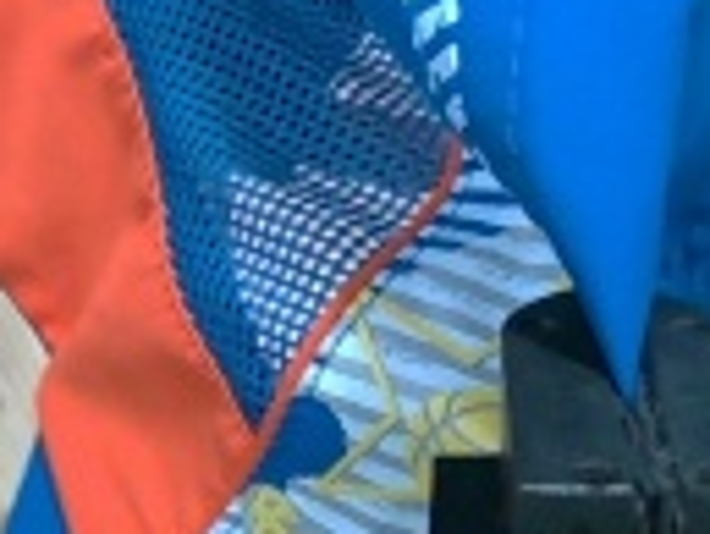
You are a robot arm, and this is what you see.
Q1. Which sits further from the lens, point [217, 509] or point [602, 200]?
A1. Point [217, 509].

Q2. Please tell me the depth of point [145, 487] as seen from the camera. Report lengths in millimeters.
A2. Approximately 137 mm.

Q3. Can you see whether point [630, 228] or point [173, 278] is farther from the camera?
A3. Point [173, 278].

Q4. Quick check: how far is point [602, 200] from point [173, 278] in millimeters?
A4. Approximately 62 mm.

Q5. Depth of point [288, 465] from the viewer in millimeters?
A5. Approximately 133 mm.

Q6. What is the depth value of point [316, 206] in millimeters?
A6. Approximately 142 mm.

Q7. Give the 3D distance separating point [316, 206] and point [145, 487]. Report lengths in millimeters.
A7. Approximately 37 mm.

